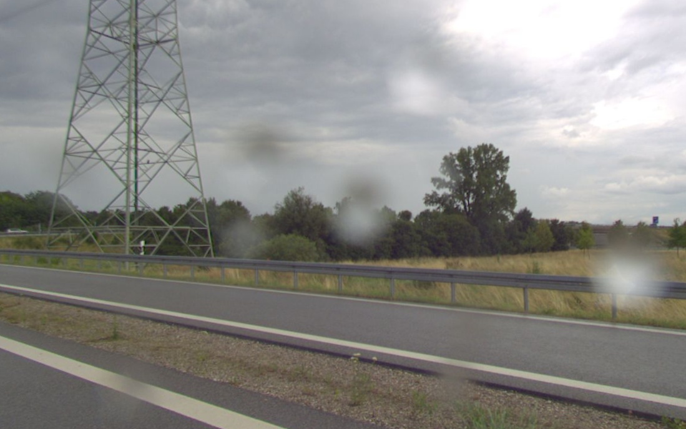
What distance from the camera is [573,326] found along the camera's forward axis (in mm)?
10784

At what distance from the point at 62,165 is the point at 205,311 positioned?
50563mm

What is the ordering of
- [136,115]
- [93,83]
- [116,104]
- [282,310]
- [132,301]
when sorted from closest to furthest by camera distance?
[282,310] → [132,301] → [116,104] → [93,83] → [136,115]

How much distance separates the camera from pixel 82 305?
1358 centimetres

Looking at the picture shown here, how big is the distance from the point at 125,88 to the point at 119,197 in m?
9.12

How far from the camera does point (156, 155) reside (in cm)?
5645

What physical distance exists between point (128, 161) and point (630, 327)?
49.1 meters

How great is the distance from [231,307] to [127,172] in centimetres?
4340

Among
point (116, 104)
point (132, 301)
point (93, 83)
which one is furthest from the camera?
point (93, 83)

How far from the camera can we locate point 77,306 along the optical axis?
43.7 feet

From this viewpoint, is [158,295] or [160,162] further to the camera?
[160,162]

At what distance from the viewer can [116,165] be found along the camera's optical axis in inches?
2140

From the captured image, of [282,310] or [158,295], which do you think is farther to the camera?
[158,295]

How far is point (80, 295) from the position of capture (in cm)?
1680

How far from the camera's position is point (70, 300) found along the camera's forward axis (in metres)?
14.8

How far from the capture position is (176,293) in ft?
57.2

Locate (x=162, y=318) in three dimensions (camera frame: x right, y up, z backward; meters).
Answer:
(-3.08, -1.75, -11.17)

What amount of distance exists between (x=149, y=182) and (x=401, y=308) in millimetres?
54490

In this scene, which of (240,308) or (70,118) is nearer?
(240,308)

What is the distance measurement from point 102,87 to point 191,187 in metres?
11.4

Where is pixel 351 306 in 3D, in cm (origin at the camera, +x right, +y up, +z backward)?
(22, -197, -1368)

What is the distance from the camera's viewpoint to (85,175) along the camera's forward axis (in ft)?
196

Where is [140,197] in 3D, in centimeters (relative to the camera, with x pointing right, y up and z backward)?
(-1998, 169, -6492)
